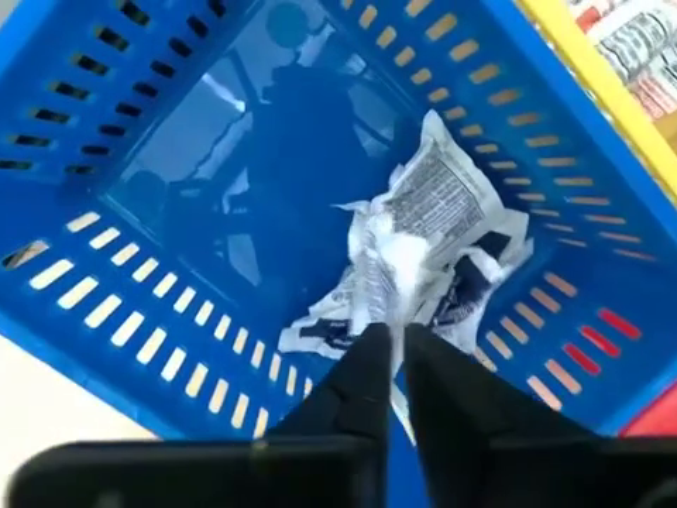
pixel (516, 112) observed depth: 10.2 cm
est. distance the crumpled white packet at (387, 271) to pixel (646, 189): 6.7 cm
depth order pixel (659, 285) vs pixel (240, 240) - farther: Pixel (240, 240)
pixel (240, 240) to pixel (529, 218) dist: 9.2 cm
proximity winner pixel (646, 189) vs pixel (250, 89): Pixel (646, 189)
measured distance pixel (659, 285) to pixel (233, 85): 12.5 cm
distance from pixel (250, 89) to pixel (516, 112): 7.2 cm
